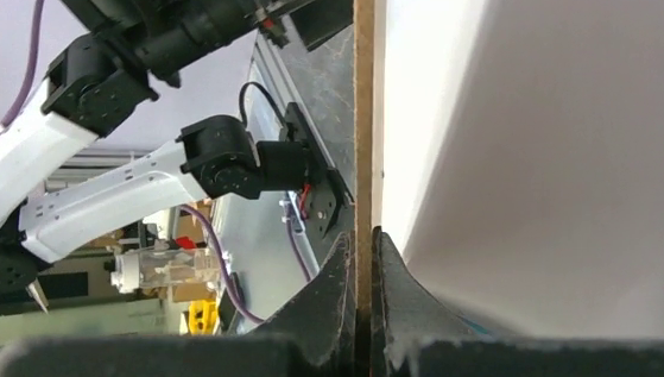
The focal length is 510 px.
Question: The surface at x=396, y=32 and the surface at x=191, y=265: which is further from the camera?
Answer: The surface at x=191, y=265

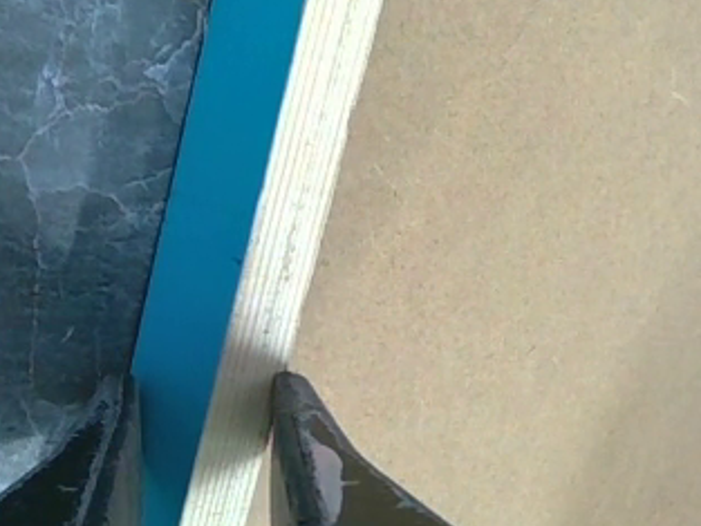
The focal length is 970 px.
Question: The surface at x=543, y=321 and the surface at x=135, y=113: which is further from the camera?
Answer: The surface at x=543, y=321

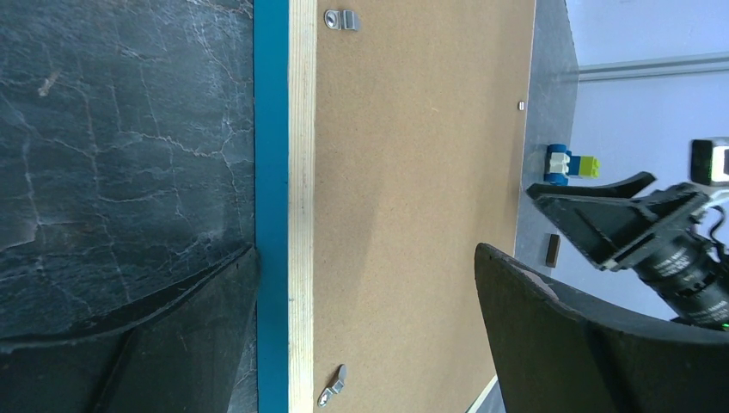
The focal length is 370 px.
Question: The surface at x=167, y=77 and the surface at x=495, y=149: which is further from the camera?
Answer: The surface at x=495, y=149

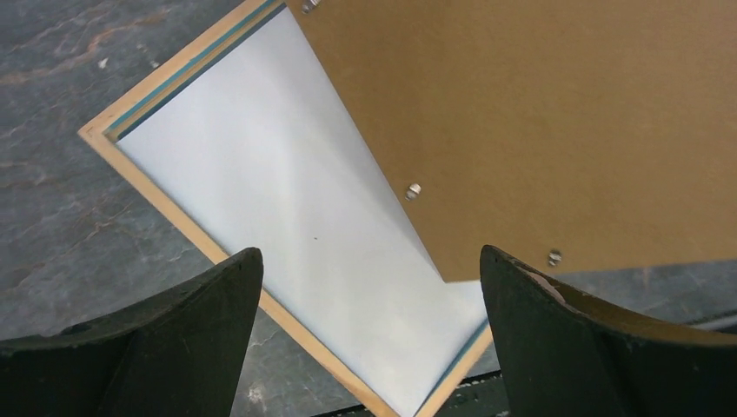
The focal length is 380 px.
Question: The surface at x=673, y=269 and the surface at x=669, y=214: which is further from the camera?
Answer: The surface at x=673, y=269

